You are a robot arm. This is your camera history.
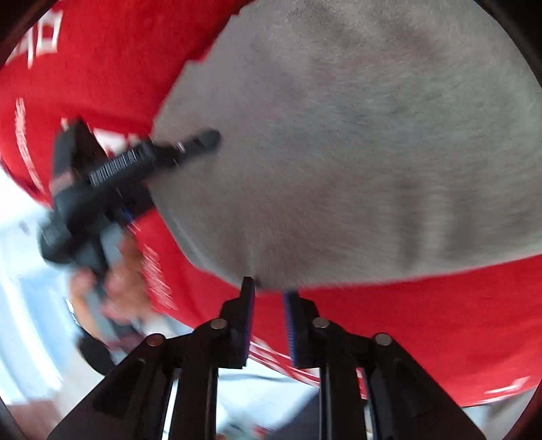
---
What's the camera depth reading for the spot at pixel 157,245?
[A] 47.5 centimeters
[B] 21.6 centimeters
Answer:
A
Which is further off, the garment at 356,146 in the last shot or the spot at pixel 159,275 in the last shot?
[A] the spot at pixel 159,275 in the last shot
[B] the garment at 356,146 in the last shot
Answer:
A
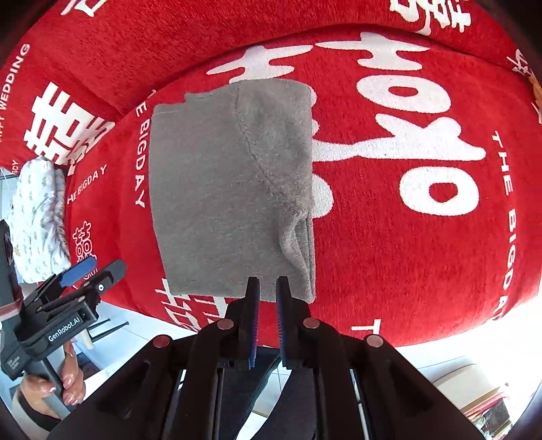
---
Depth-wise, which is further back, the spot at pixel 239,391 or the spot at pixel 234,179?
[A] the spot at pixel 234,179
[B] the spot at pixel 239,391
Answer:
B
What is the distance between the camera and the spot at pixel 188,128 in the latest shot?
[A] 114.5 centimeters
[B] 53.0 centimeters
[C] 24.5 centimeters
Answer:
C
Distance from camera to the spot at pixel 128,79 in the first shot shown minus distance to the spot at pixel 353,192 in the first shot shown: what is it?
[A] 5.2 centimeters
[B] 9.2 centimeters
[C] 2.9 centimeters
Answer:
B
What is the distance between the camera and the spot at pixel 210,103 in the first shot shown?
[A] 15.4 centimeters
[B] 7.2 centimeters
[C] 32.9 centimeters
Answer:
A
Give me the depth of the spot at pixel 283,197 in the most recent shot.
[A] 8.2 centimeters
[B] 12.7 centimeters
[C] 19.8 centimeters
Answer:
C
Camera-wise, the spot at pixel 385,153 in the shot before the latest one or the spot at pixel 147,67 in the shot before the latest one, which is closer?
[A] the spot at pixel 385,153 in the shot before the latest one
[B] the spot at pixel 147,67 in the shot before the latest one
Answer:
A
